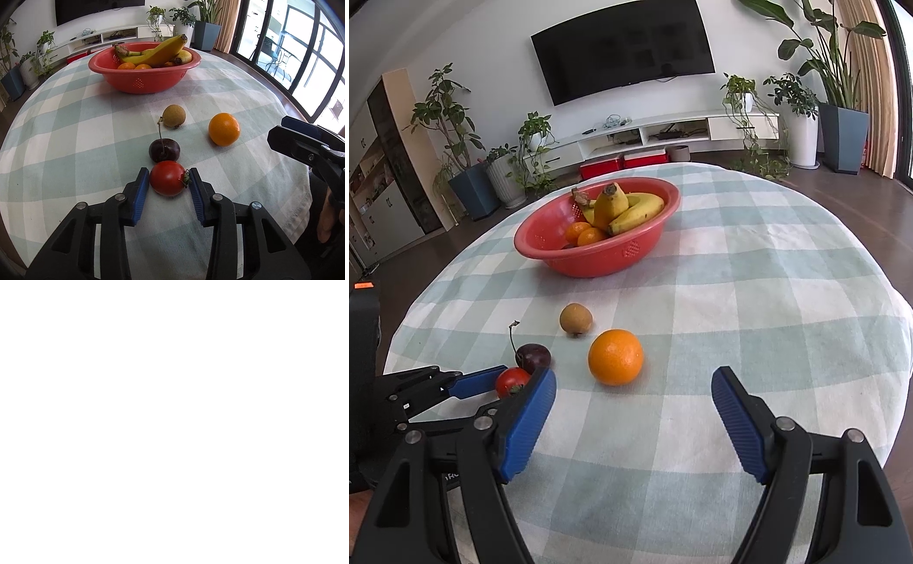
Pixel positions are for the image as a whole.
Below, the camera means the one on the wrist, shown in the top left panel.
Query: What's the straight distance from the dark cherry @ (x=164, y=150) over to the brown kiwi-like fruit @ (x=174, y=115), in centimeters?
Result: 4.9
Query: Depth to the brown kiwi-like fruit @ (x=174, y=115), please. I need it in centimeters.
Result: 15.2
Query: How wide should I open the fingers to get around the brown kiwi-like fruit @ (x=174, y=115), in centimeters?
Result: 2.8
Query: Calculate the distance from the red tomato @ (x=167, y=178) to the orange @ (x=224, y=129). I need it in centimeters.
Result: 8.2
